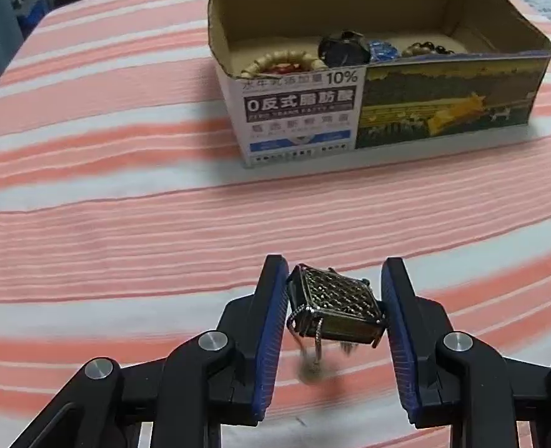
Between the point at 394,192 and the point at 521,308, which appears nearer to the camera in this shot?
the point at 521,308

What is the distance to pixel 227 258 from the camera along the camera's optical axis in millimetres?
220

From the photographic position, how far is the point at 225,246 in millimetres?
224

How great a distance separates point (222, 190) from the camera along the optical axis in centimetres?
25.0

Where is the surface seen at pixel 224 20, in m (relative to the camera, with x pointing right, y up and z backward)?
(-0.054, 0.190, -0.330)

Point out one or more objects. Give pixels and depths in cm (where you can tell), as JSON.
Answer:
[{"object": "silver mesh charm", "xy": [339, 303]}, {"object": "open cardboard box", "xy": [298, 116], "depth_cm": 23.1}]

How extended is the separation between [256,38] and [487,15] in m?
0.237

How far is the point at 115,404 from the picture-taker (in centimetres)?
7.0

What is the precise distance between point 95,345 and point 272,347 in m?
0.145

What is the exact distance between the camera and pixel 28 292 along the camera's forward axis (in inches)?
8.15

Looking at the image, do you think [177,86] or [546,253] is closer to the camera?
[546,253]

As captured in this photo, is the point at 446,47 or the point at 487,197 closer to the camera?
the point at 487,197

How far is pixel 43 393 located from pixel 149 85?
10.55 inches

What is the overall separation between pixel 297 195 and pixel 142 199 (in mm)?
103

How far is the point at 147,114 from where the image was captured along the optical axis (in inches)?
11.84

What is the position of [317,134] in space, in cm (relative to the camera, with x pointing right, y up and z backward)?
(2.7, 5.8, -24.6)

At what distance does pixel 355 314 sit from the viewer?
4.47 inches

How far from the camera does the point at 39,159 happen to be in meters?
0.276
